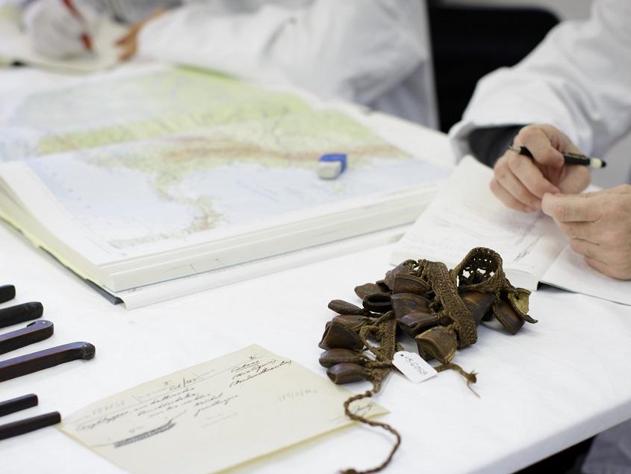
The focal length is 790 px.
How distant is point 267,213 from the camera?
1.00 m

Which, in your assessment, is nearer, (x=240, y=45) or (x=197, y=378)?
(x=197, y=378)

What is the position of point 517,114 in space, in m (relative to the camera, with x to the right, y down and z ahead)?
(0.30, -0.18, 1.19)

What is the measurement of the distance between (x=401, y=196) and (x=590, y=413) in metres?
0.45

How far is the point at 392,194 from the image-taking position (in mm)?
1068

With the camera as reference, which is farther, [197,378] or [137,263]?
[137,263]

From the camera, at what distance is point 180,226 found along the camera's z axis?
37.5 inches

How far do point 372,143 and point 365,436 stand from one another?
68 cm

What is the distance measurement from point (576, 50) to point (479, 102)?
0.68ft

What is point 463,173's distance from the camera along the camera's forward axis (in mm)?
1118

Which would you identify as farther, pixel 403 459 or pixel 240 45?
pixel 240 45

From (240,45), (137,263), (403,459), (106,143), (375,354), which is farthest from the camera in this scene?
(240,45)

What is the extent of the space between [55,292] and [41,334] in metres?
0.11

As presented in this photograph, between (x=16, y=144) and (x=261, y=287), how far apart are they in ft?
1.80

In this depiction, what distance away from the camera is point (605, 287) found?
0.88m

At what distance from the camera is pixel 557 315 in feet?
2.72

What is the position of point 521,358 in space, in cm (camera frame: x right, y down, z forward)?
(19, 11, 75)

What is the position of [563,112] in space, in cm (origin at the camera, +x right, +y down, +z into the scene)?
(39, -19, 123)

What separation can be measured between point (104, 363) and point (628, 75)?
1.00 m

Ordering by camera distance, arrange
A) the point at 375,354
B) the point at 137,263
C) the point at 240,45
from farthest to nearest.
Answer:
the point at 240,45
the point at 137,263
the point at 375,354

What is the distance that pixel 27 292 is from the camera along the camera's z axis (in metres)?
0.87

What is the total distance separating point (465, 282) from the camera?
31.9 inches

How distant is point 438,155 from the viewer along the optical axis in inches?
49.8
